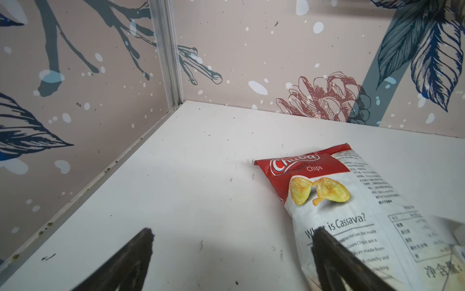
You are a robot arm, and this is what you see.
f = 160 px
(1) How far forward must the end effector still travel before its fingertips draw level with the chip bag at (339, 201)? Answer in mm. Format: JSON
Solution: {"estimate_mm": 70}
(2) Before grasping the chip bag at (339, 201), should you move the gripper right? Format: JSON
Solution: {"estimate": true}
